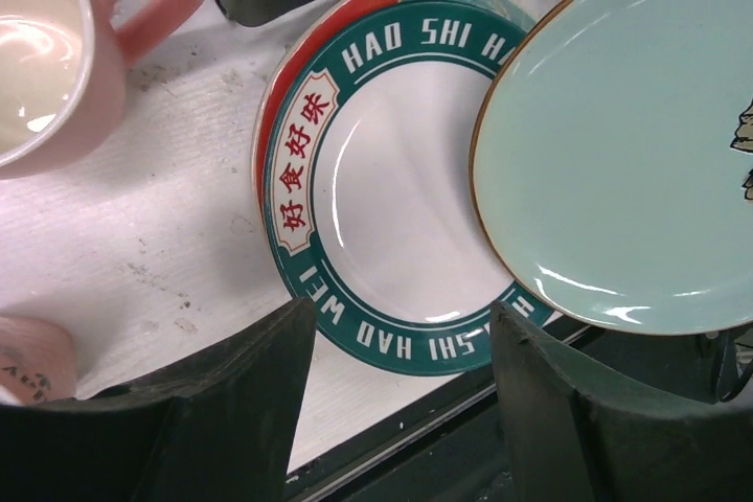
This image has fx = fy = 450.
Query: Does the light green plate near (652,93) sit on the left-hand side of the gripper in this picture? Answer yes or no.
Result: No
Query: what's the side-to-side gap from the fingers to the pink mug near (54,56)
Round it.
Result: Left 15 cm
Query: Along the gripper's forward direction, how far do the fingertips have left to the pink mug near (54,56)? Round it.
Result: 11 cm
Query: Forward gap along the tool axis between gripper tips and the light green plate near (652,93)? Round it.
Result: 10 cm
